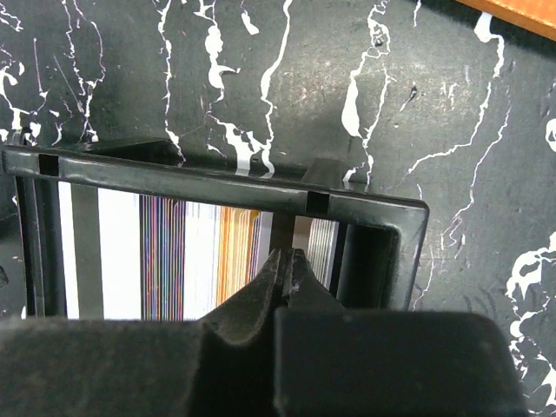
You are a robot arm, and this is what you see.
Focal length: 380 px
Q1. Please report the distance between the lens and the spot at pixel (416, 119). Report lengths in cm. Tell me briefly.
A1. The distance between the lens and the spot at pixel (416, 119) is 17.9 centimetres.

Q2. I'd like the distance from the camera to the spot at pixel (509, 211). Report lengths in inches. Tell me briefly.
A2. The depth of the spot at pixel (509, 211) is 7.2 inches.

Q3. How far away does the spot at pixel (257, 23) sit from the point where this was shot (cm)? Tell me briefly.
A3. The depth of the spot at pixel (257, 23) is 18.1 centimetres.

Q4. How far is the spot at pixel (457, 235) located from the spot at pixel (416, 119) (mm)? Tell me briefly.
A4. Going straight from the spot at pixel (457, 235) to the spot at pixel (416, 119) covers 64 millimetres.

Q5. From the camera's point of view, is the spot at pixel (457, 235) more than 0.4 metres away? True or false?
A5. false

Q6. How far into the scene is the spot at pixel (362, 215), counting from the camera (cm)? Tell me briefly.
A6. From the viewpoint of this photo, the spot at pixel (362, 215) is 11.7 centimetres away.

